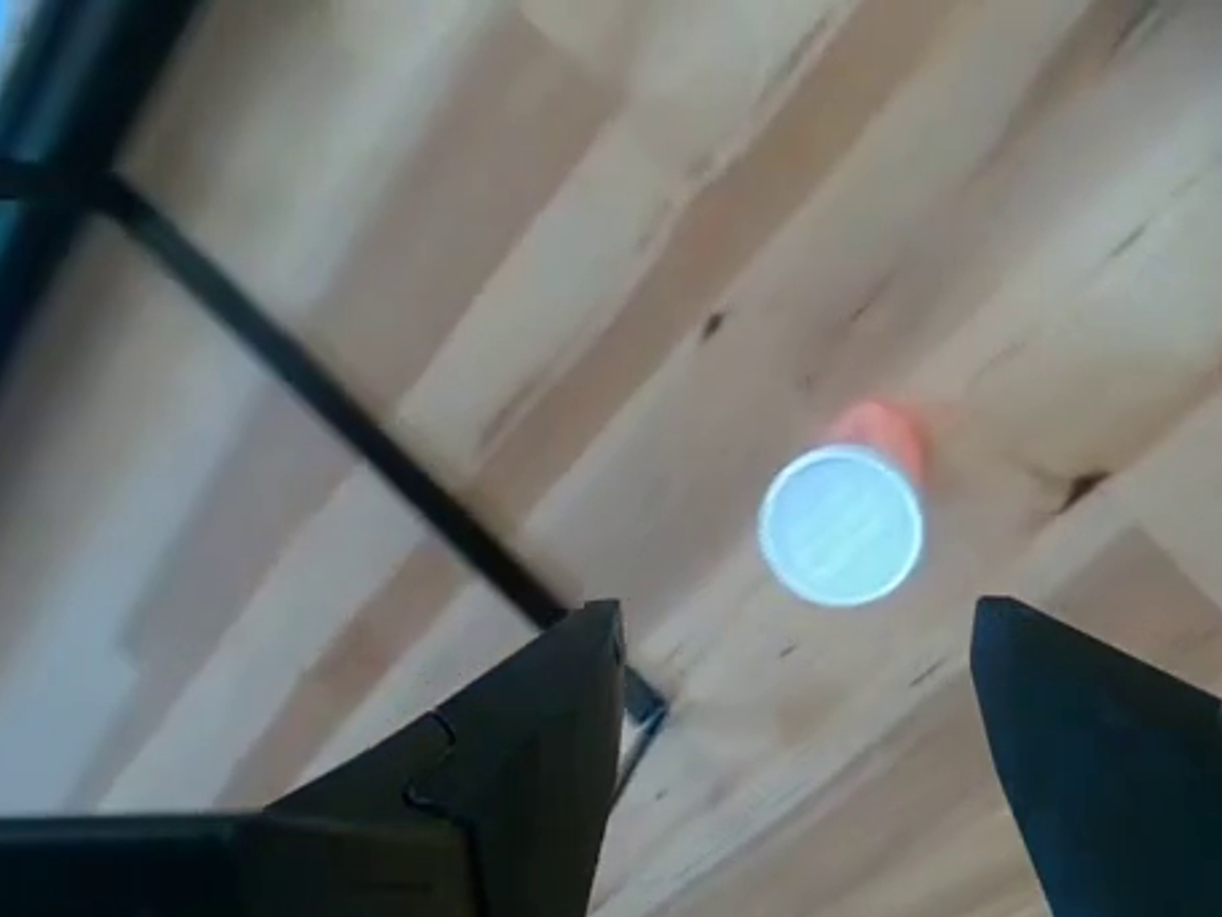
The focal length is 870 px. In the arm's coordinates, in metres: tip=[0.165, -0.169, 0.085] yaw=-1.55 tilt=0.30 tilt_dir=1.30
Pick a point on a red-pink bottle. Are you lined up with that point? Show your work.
Red-pink bottle: at (845, 524)
Going straight down, the gripper lands at: (859, 535)
Gap right in the picture ≈ -0.003 m
Gap up in the picture ≈ 0.002 m
Picture right, in the arm's axes = (cos(yaw), sin(yaw)) = (cos(-1.55), sin(-1.55)) = (0.021, -1.000)
Picture up, in the arm's axes = (-sin(yaw), cos(yaw)) = (1.000, 0.021)
Move = gap right × picture right + gap up × picture up = -0.003 × (0.021, -1.000) + 0.002 × (1.000, 0.021) = (0.002, 0.003) m
New position = tip + move = (0.165, -0.169) + (0.002, 0.003) = (0.167, -0.166) m
Distance to move = √(0.002² + 0.003²) = 0.004 m
Lined up (within 0.02 m)? 0.004 < 0.02, so yes
